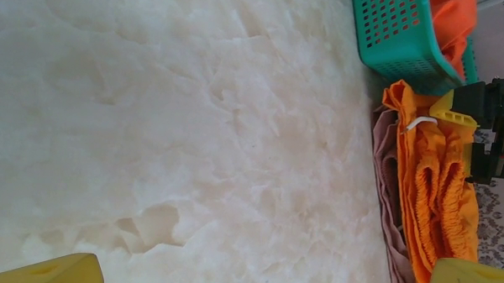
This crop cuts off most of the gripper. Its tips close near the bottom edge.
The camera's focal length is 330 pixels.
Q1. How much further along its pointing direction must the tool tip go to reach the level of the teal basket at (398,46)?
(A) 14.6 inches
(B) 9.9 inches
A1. (A)

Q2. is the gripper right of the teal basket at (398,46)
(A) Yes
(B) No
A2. (B)

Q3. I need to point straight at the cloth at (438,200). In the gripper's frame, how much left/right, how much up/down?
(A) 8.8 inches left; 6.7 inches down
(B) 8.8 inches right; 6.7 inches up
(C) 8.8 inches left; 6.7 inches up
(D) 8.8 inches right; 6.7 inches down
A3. (D)

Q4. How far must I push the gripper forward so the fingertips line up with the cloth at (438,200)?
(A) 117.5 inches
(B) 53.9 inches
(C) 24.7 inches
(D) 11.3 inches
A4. (D)

